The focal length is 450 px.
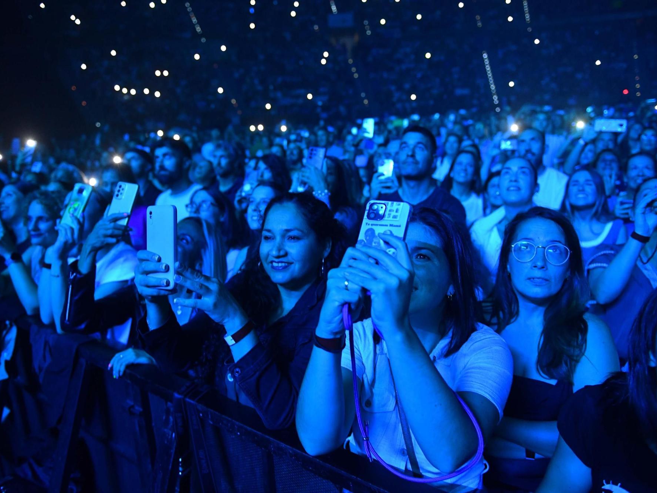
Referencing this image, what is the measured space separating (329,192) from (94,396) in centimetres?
245

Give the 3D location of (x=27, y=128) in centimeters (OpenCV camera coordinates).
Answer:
(-923, -362, 1387)

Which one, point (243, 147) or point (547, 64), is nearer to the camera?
point (243, 147)

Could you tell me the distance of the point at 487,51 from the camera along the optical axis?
56.0 feet

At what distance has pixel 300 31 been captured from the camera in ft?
64.5

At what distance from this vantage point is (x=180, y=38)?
18.6 meters

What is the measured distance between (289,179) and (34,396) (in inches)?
110

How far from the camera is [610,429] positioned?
1.07 meters

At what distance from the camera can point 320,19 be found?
19284 millimetres

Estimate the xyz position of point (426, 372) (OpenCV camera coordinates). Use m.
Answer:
(0.21, 0.27, 0.97)

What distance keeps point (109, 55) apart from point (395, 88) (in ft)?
38.0

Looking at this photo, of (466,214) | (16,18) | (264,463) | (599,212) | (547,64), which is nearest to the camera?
(264,463)

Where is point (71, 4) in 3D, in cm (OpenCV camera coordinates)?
(-902, -846, 1586)

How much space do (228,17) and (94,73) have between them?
593cm

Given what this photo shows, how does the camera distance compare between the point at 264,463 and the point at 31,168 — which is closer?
the point at 264,463

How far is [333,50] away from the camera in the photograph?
1969 cm

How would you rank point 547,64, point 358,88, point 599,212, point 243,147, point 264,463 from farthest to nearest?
point 358,88 > point 547,64 > point 243,147 > point 599,212 > point 264,463

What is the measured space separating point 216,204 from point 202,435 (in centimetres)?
227

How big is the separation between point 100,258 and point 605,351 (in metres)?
2.69

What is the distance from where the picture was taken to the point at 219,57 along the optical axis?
19.3m

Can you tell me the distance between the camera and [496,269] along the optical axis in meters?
2.81

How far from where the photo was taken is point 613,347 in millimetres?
1684

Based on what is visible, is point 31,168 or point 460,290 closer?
point 460,290
